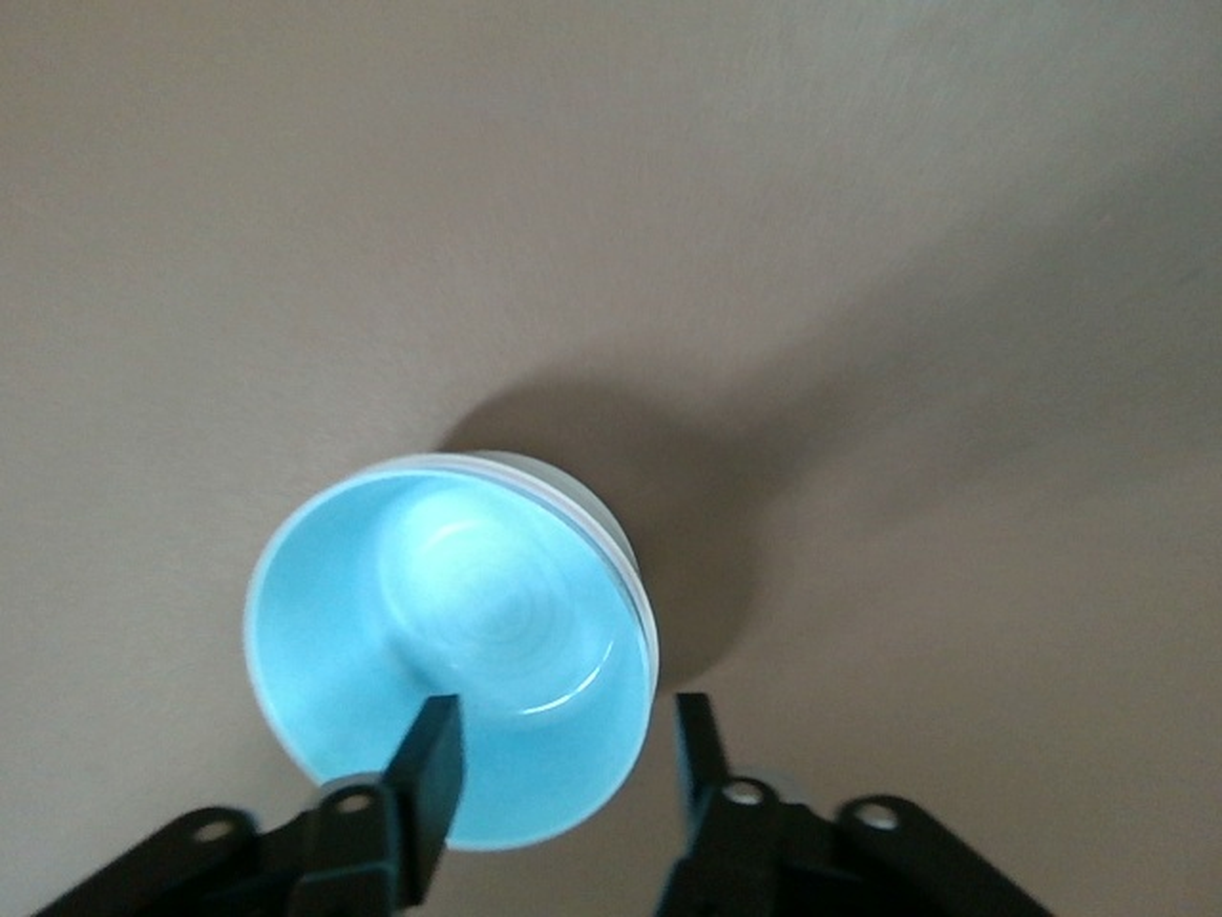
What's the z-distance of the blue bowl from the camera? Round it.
24 cm
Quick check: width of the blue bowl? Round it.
11 cm
